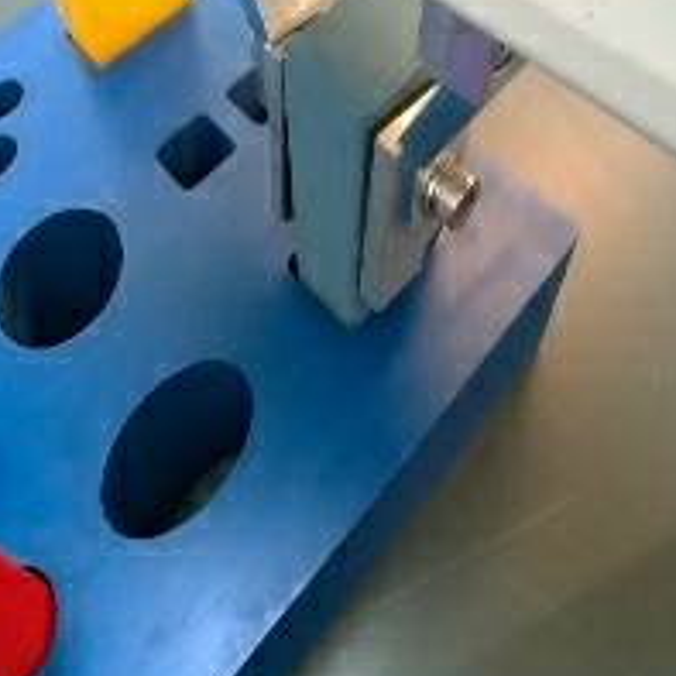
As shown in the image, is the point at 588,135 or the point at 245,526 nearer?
the point at 245,526

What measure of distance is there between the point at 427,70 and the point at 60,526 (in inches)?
4.86

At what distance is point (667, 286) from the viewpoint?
0.214m

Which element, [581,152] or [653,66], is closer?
[653,66]

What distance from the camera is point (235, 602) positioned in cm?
12.5

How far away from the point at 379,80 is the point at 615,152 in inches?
6.73

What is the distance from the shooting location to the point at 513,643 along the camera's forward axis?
0.165 metres

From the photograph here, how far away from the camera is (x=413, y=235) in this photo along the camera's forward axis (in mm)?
140

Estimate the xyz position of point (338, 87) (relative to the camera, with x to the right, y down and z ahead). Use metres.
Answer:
(0.000, -0.041, 0.117)

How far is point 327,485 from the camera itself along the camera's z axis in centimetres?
13.6

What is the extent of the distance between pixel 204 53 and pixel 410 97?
124mm

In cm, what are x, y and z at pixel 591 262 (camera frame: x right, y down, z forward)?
(10.2, -2.3, 22.1)

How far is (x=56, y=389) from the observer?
0.151 meters

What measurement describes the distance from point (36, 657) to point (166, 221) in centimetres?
10.3

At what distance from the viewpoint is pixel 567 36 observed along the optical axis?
0.217ft

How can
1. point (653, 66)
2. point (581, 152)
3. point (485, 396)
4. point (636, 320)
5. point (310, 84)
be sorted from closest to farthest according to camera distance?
point (653, 66) → point (310, 84) → point (485, 396) → point (636, 320) → point (581, 152)

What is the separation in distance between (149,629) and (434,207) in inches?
3.84

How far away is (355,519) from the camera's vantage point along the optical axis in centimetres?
13.2

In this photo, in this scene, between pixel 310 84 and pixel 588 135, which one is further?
pixel 588 135

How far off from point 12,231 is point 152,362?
0.236ft

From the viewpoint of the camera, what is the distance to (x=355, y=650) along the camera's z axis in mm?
166

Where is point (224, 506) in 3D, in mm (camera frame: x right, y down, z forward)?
(-29, 32, 135)

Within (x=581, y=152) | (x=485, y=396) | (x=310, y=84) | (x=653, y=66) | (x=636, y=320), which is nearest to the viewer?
(x=653, y=66)
